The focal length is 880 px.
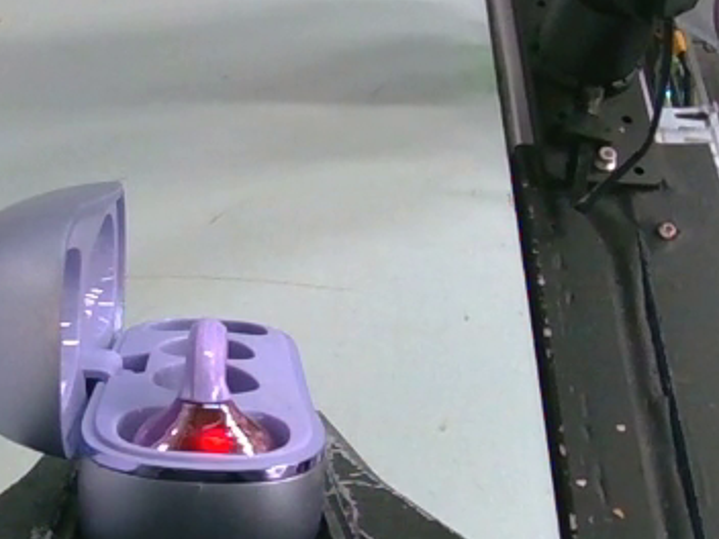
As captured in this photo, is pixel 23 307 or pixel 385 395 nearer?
pixel 23 307

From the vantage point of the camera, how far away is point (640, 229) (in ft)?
1.740

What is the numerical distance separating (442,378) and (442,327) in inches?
1.20

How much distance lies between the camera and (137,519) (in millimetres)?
90

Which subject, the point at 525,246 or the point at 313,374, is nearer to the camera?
the point at 313,374

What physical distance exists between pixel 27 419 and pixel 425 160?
1.550 feet

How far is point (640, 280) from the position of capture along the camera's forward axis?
0.511 m

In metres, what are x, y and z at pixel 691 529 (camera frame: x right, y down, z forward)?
(0.153, 0.123, 0.434)

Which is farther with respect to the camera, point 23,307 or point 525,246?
point 525,246

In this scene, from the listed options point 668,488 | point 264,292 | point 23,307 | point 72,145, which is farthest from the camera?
point 72,145

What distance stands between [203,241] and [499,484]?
0.203 meters

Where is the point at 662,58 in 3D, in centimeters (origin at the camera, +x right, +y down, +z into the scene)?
(17.9, -12.7, 57.3)

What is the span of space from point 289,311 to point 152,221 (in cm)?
9.6

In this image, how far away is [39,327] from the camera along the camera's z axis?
8.3 centimetres

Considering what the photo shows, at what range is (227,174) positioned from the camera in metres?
0.519

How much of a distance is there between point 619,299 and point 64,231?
448 millimetres

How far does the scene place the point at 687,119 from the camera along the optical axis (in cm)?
58.5

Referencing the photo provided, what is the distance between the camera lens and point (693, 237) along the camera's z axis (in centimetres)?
53.2

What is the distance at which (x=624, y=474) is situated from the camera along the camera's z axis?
1.459 ft

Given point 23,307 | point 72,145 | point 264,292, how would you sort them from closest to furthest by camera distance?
point 23,307, point 264,292, point 72,145

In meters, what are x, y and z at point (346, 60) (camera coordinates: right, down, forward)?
(-0.011, -0.135, 0.583)

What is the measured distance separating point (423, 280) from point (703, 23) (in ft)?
0.957

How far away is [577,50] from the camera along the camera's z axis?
0.554 m
